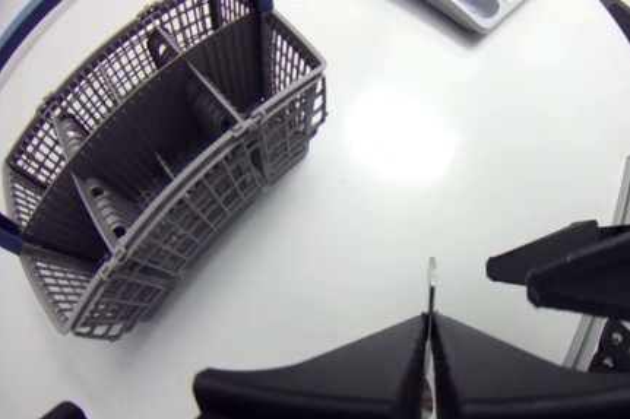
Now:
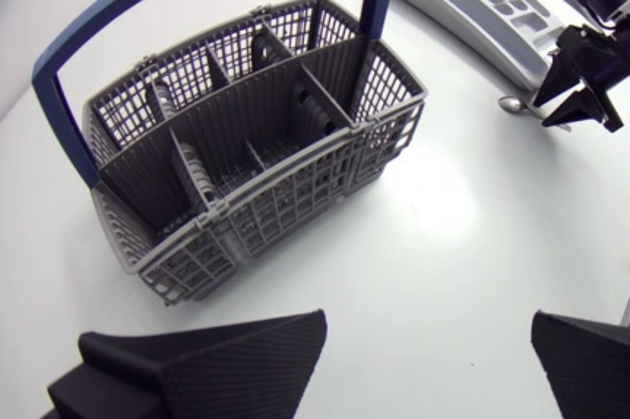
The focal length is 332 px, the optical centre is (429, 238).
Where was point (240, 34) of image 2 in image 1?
[132, 41]
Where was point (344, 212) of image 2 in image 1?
[272, 201]
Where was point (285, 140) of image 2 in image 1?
[198, 139]
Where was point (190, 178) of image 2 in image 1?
[94, 221]
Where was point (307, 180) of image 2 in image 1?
[204, 195]
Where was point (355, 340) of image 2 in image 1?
[301, 337]
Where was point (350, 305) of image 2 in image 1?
[290, 302]
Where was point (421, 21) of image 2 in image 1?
out of view
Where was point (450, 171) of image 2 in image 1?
[388, 134]
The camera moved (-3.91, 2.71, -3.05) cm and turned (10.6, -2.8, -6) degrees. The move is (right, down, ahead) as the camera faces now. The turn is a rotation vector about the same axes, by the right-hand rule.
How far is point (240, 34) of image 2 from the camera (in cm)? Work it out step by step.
Match in image 1: (132, 41)
Lens distortion: too large to triangulate
Depth: about 19.1 cm
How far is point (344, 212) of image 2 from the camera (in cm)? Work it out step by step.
Match in image 1: (272, 201)
Lens distortion: too large to triangulate
Depth: about 28.9 cm
